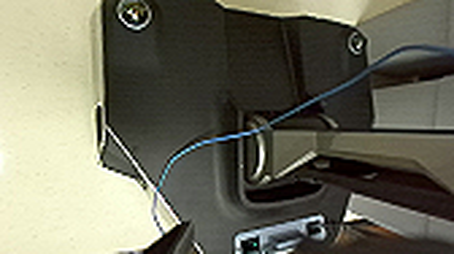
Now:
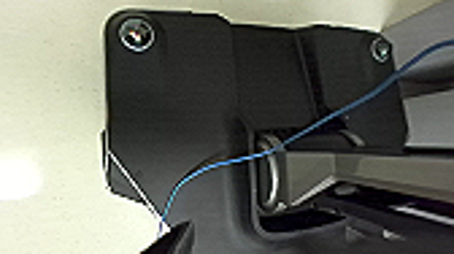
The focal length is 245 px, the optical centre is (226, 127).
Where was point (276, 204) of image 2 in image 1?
[262, 176]
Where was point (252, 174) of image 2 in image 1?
[240, 151]
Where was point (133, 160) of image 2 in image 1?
[130, 136]
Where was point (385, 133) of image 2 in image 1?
[355, 119]
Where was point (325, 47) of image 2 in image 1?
[309, 37]
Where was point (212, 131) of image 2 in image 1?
[204, 110]
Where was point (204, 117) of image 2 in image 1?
[197, 97]
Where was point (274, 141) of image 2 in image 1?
[261, 121]
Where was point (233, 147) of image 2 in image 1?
[223, 126]
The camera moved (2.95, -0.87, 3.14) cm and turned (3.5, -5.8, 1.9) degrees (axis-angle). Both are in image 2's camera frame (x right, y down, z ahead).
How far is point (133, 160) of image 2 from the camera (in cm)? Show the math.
Match in image 1: (130, 136)
Lens distortion: small
Corrected for the turn = (130, 136) rotated by (-3.5, 5.8, -1.9) degrees = (158, 153)
Parallax in x = 158 − 133 = 25 px
Pixels from centre = 158 − 226 = -68 px
Depth = (focal length × move right − pixels from centre × move ahead) ÷ parallax = (245 × 2.95 − (-68) × 3.14) ÷ 25 = (722.75 − (-213.52)) ÷ 25 = 936.27 ÷ 25 = 37.5 cm
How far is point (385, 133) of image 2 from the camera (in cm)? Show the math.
Match in image 1: (355, 119)
Lens distortion: small
Corrected for the turn = (355, 119) rotated by (-3.5, 5.8, -1.9) degrees = (388, 129)
Parallax in y = 129 − 133 = -4 px, too small to triangulate
Depth by eye ≈ 55.4 cm
